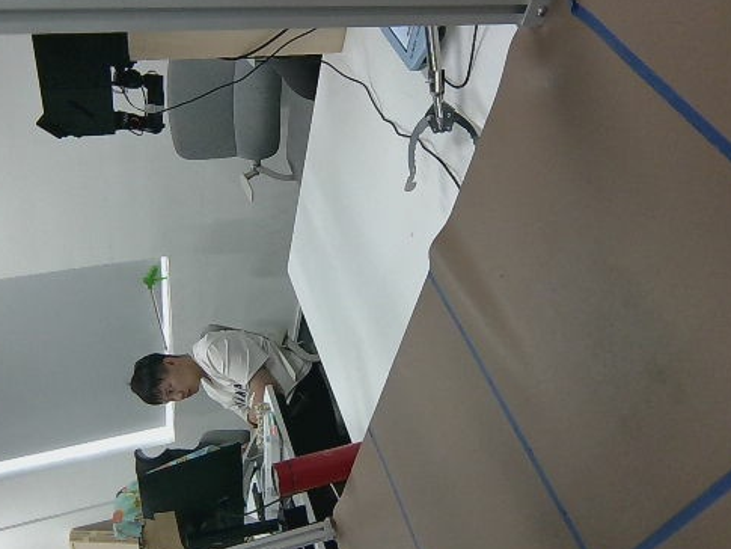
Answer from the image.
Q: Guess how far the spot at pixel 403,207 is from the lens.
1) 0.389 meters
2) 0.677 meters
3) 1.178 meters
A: 3)
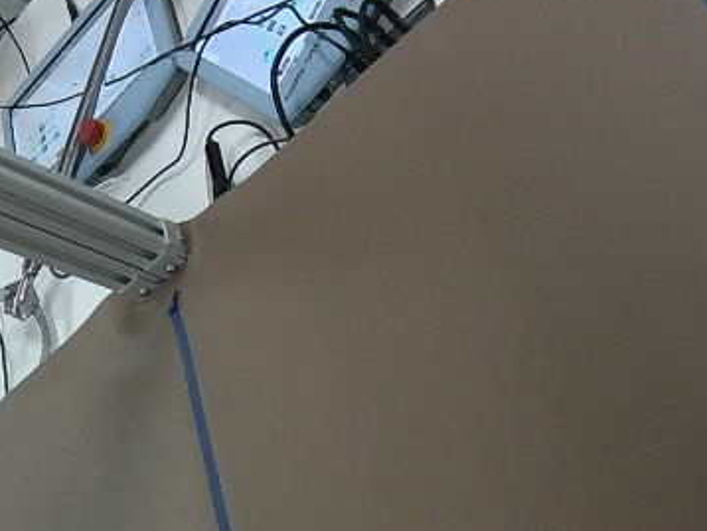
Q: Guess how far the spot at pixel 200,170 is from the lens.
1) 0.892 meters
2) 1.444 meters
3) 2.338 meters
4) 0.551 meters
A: 1)
